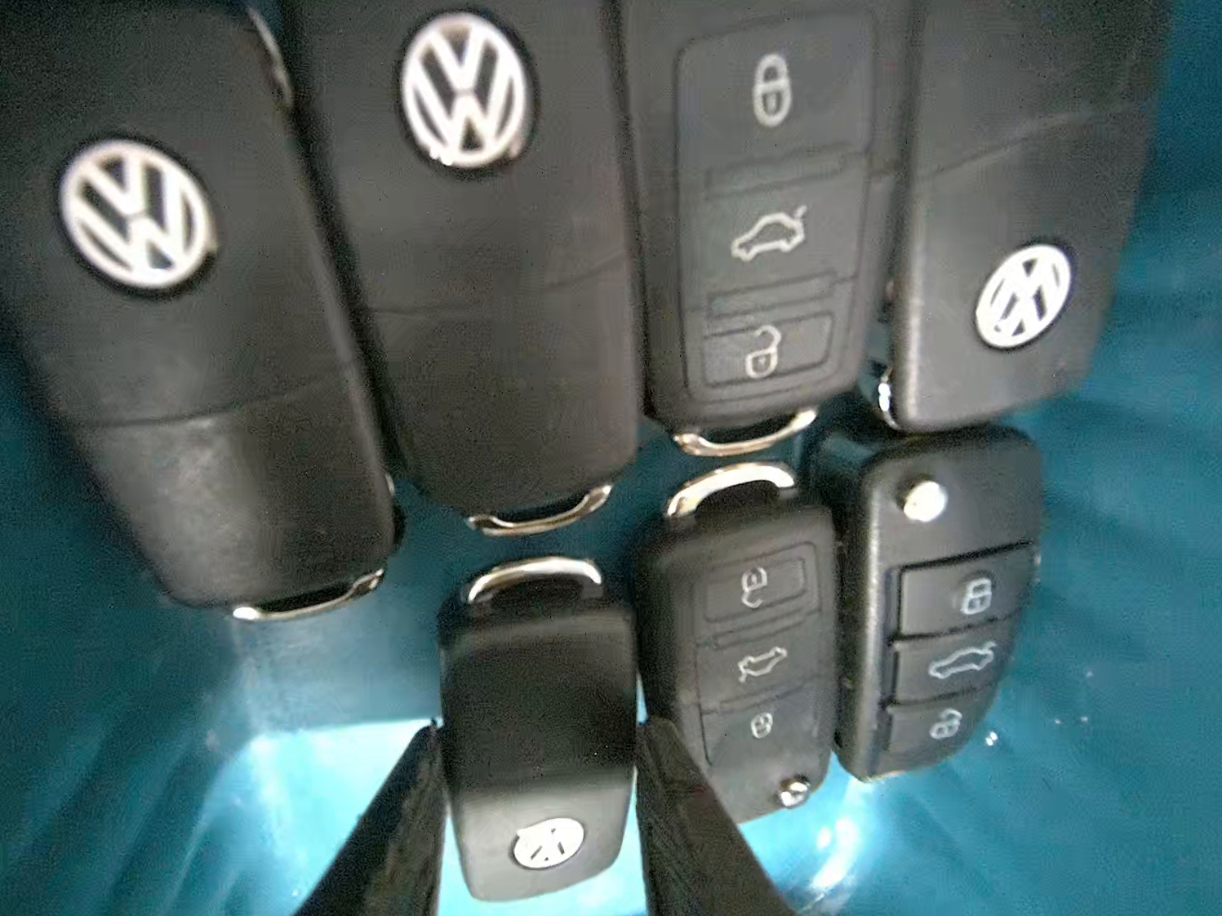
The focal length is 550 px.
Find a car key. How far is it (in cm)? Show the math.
Pixel: (535, 770)
Opposite edges: (533, 558), (546, 893)
Size in the image = sqrt((546 - 533)^2 + (893 - 558)^2) = 335 px
Real size: about 5.7 cm
Depth = focal length * real size / size in the image = 550 * 5.7 / 335 = 9.4 cm
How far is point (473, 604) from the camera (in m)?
0.083
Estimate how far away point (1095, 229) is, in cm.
6.8
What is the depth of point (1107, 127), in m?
0.064
